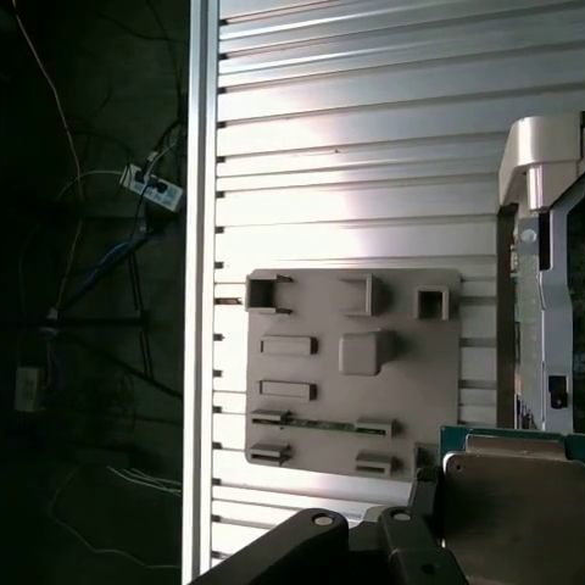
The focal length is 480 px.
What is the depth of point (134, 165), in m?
1.531
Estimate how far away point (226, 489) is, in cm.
43.6
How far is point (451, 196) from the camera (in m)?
0.401
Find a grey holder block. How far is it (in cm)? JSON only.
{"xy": [368, 350], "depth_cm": 30.3}
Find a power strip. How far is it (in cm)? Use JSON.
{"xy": [165, 194], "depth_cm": 148.0}
